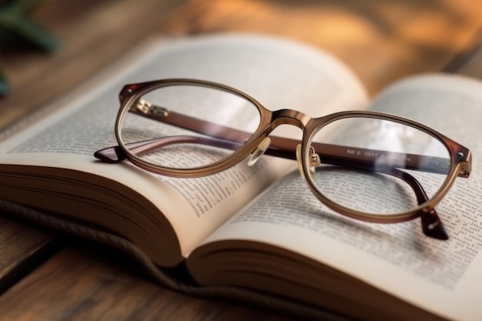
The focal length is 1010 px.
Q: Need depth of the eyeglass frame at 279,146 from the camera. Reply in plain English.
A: It's roughly 0.392 m from the lens.
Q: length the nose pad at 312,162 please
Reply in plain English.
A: Best guess, 0.013 m.
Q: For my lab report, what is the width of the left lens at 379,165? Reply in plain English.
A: About 0.047 m, judging by the image.
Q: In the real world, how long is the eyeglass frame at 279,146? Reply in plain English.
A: I make the eyeglass frame at 279,146 about 0.131 m.
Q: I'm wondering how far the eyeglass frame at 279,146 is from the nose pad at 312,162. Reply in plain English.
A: 0.023 m
